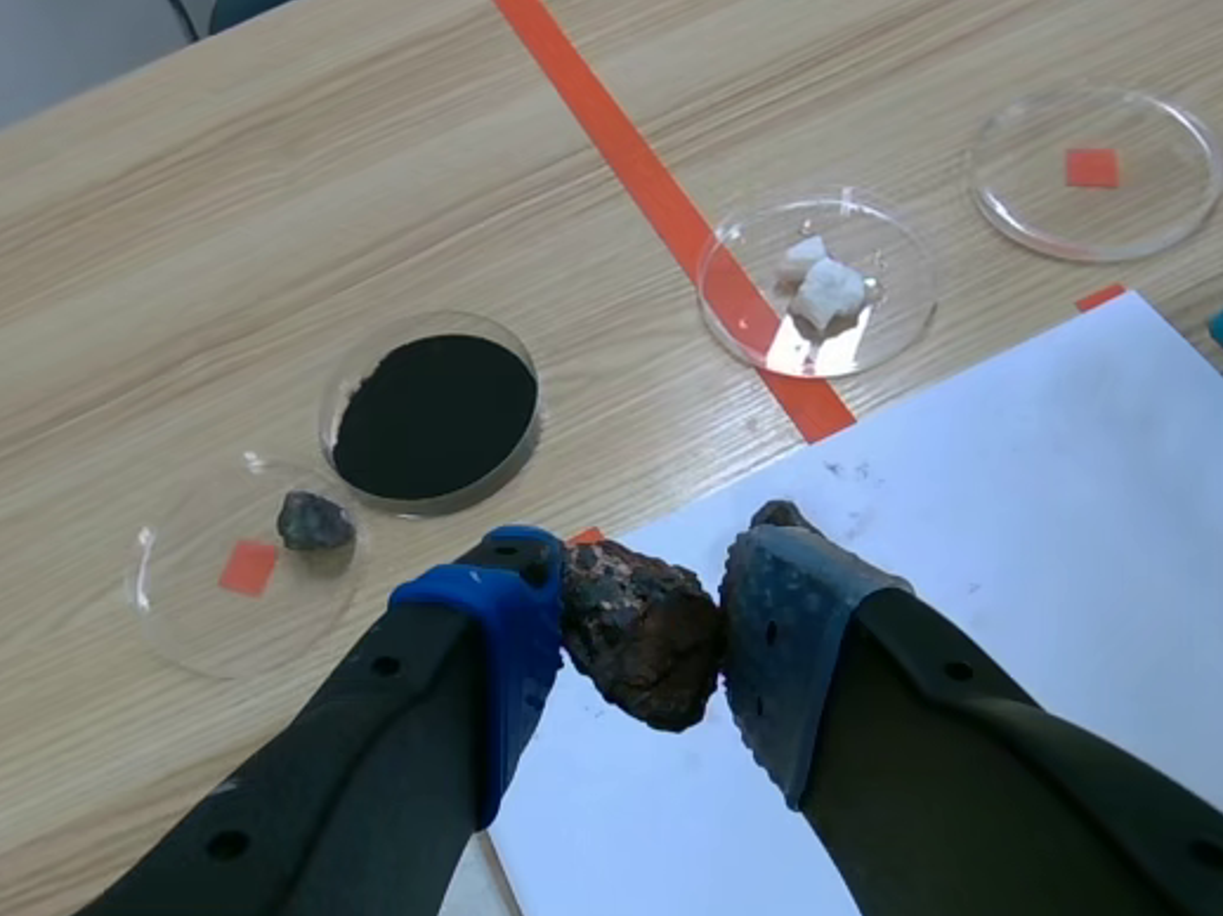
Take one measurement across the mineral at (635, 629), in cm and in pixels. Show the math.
Physical span ~ 2.4 cm
Edges: (608, 701), (661, 560)
Span in pixels = sqrt((661 - 608)**2 + (701 - 560)**2) = 151 px
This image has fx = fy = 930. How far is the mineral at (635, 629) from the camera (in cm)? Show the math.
Depth = focal length * physical span / span in pixels = 930 * 2.4 / 151 = 14.8 cm
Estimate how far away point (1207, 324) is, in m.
0.336
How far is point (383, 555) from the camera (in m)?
0.350
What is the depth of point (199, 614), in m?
0.352
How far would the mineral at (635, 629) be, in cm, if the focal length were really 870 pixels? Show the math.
Depth = focal length * physical span / span in pixels = 870 * 2.4 / 151 = 13.8 cm
